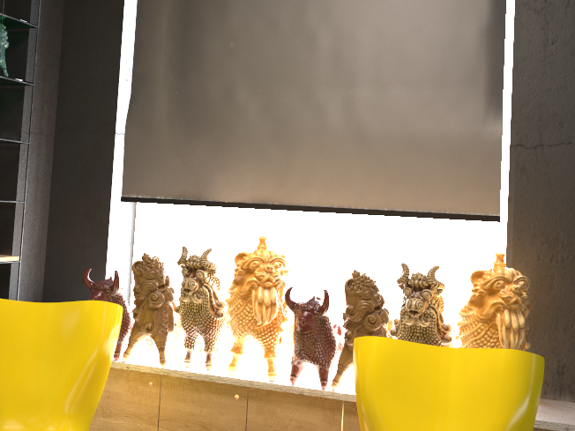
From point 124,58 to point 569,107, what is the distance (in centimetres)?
259

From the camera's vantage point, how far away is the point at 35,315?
3.29 metres

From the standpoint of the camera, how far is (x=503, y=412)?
2.55 metres

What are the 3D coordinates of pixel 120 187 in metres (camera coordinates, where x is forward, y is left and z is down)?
(4.73, 1.01, -0.17)

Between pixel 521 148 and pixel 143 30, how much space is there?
2325 millimetres

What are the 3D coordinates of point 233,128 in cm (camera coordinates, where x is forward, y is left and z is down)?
(433, 30, -49)

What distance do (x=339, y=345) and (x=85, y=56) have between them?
2.38 meters

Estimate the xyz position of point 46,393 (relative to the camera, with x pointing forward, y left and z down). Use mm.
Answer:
(3186, 958, 704)

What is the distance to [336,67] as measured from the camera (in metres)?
4.15

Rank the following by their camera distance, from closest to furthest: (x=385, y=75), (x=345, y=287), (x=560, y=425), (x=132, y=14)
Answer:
(x=560, y=425) → (x=345, y=287) → (x=385, y=75) → (x=132, y=14)

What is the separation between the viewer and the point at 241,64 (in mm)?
4332

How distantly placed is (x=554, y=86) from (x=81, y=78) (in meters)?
2.77

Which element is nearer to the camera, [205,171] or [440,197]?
[440,197]

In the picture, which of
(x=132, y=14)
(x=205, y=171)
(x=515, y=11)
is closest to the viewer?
(x=515, y=11)

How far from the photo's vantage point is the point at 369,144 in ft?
13.3

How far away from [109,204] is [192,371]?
4.46 ft

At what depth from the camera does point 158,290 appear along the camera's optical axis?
3792mm

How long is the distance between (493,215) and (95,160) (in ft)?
7.70

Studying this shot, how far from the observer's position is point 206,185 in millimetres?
4411

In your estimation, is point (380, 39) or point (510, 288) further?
point (380, 39)

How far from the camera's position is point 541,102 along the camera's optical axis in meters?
3.55

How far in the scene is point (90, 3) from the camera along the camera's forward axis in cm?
472

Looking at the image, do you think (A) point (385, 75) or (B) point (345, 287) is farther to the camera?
(A) point (385, 75)
